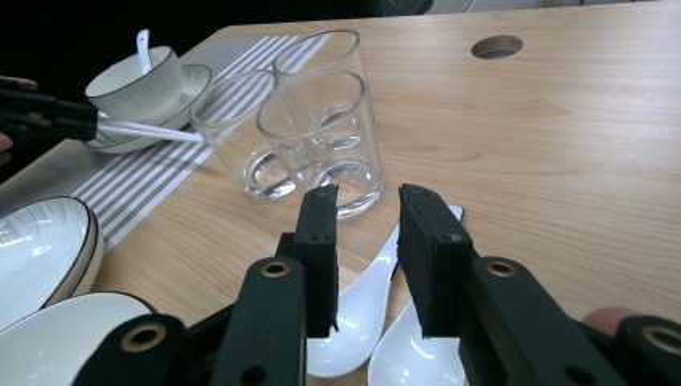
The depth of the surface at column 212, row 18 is 41.6 inches.
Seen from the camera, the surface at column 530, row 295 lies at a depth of 2.4 inches.
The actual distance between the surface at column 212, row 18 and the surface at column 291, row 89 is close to 39.0 inches.
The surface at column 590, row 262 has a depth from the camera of 7.4 inches.
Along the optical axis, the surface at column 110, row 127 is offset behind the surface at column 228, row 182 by 2.8 inches.
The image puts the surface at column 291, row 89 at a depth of 9.9 inches.
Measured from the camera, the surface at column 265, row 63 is 19.9 inches away.
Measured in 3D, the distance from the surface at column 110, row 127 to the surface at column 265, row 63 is 8.7 inches.
